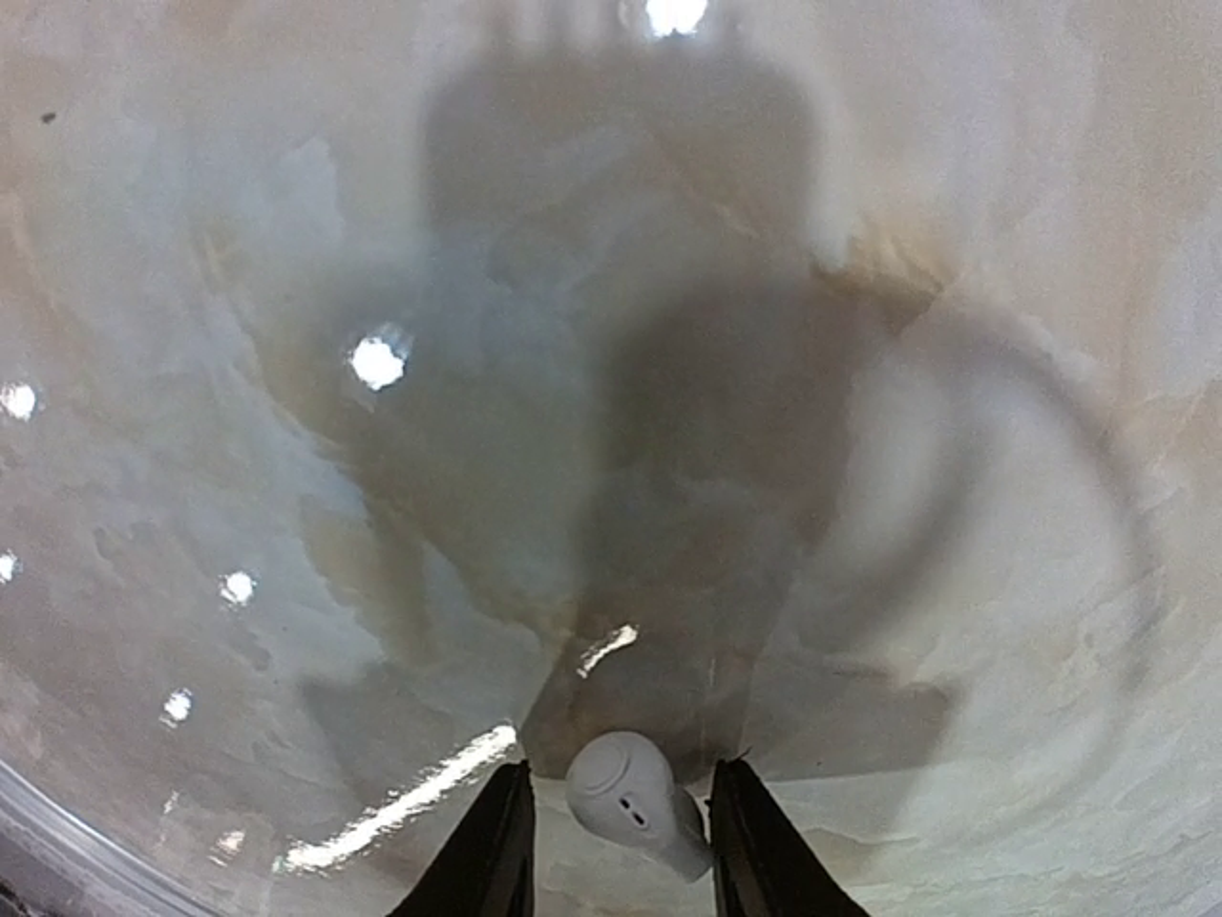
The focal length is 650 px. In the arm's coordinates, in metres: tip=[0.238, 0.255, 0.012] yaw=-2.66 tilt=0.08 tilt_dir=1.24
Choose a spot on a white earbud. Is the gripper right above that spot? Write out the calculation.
White earbud: at (625, 801)
Spot straight below the gripper: (621, 792)
Gap right in the picture ≈ 0.001 m
Gap up in the picture ≈ 0.006 m
Picture right, in the arm's axes = (cos(yaw), sin(yaw)) = (cos(-2.66), sin(-2.66)) = (-0.886, -0.463)
Picture up, in the arm's axes = (-sin(yaw), cos(yaw)) = (0.463, -0.886)
Move = gap right · picture right + gap up · picture up = 0.001 · (-0.886, -0.463) + 0.006 · (0.463, -0.886) = (0.002, -0.006) m
Goal = tip + move = (0.238, 0.255) + (0.002, -0.006) = (0.240, 0.249) m
Distance to move = √(0.002² + (-0.006)²) = 0.006 m
Lined up (within 0.02 m)? 0.006 < 0.02, so yes
